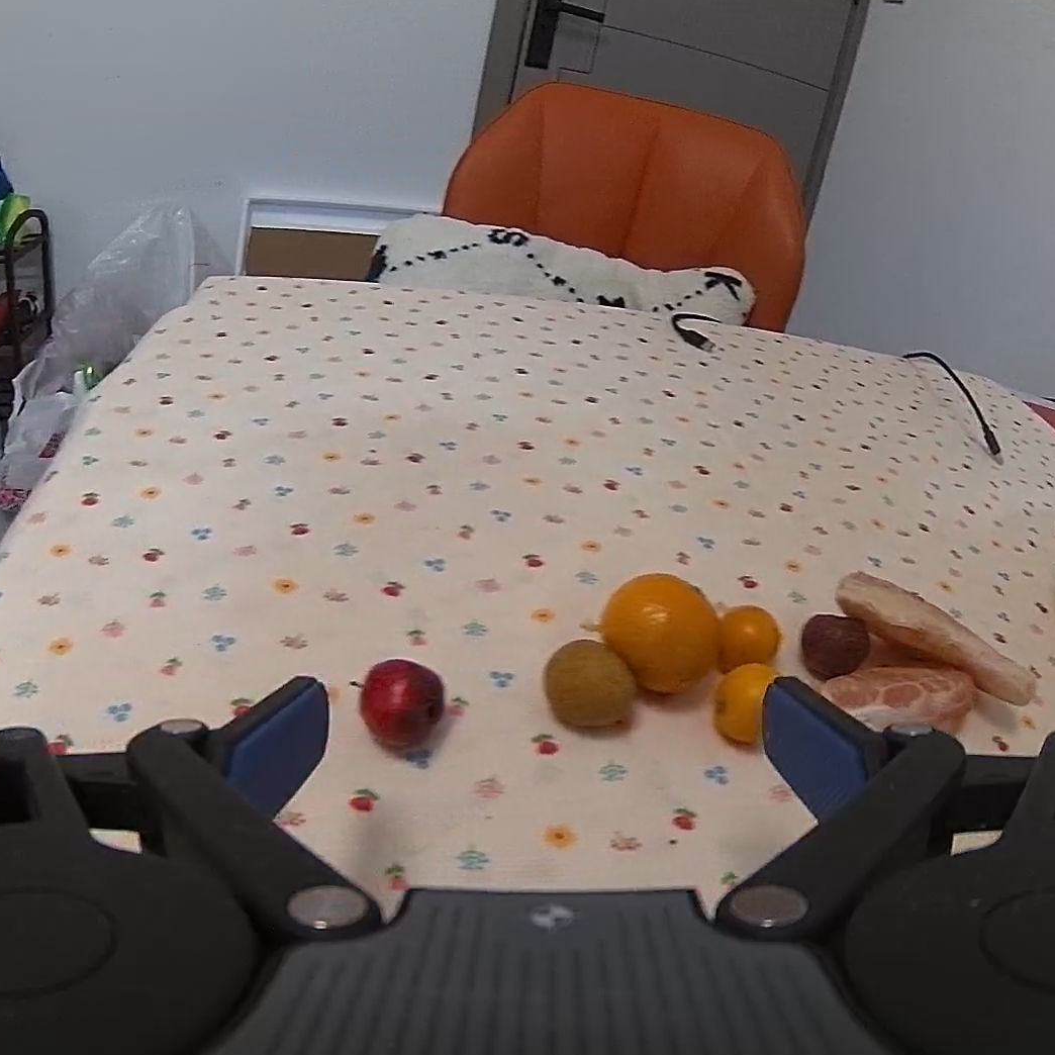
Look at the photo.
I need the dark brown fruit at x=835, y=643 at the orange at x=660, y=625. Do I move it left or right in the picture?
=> left
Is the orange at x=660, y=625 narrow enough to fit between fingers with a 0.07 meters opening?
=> Yes.
